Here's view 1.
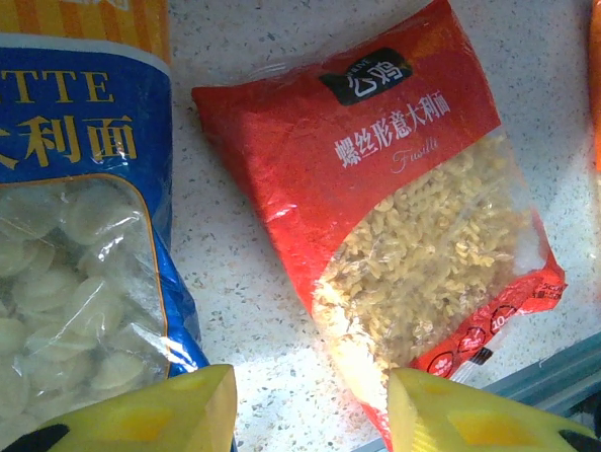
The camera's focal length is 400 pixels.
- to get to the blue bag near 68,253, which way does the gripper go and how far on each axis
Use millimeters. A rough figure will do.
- left by 92 mm; up by 2 mm; forward by 60 mm
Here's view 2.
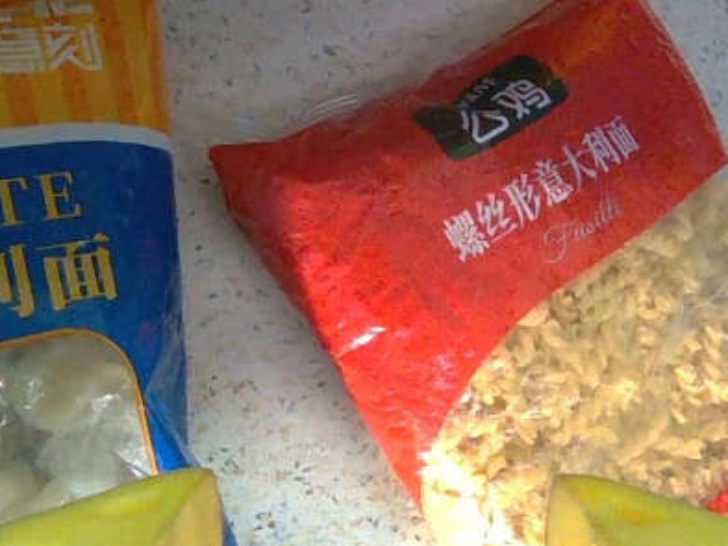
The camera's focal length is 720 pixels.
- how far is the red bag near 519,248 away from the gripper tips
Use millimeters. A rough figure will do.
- ~129 mm
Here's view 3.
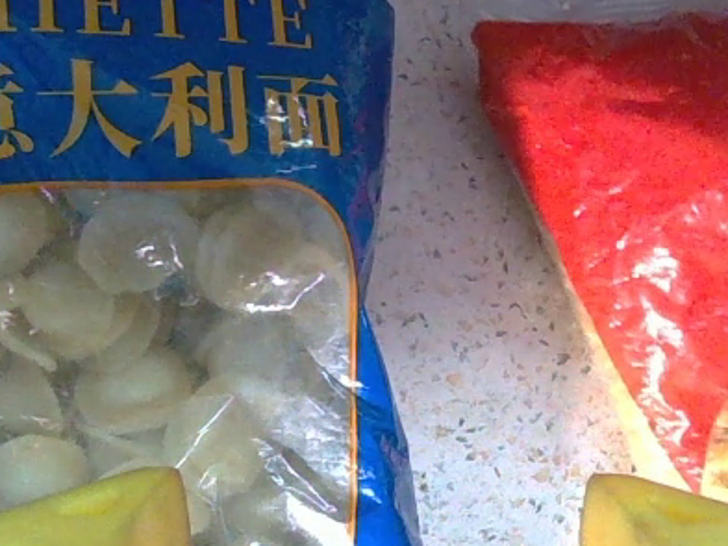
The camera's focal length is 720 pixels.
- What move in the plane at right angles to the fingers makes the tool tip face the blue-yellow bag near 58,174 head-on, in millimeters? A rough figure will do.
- left by 55 mm; up by 28 mm
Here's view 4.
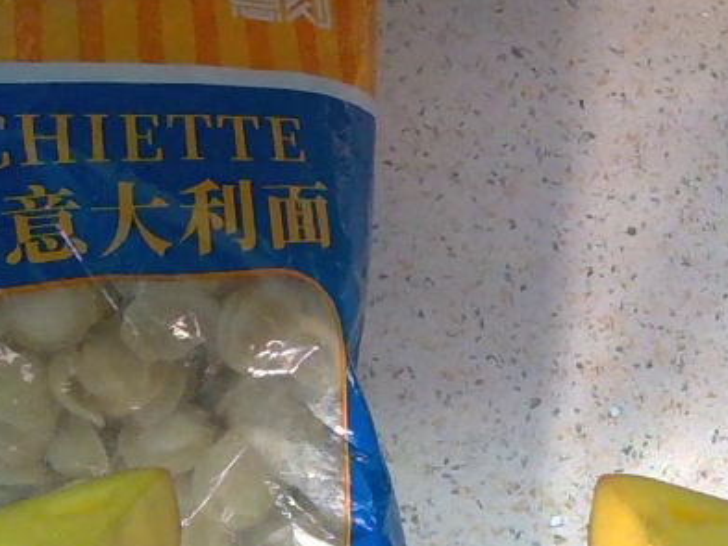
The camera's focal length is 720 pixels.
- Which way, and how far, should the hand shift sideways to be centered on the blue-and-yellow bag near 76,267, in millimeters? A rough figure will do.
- left by 66 mm
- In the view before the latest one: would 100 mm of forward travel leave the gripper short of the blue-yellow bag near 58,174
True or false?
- false
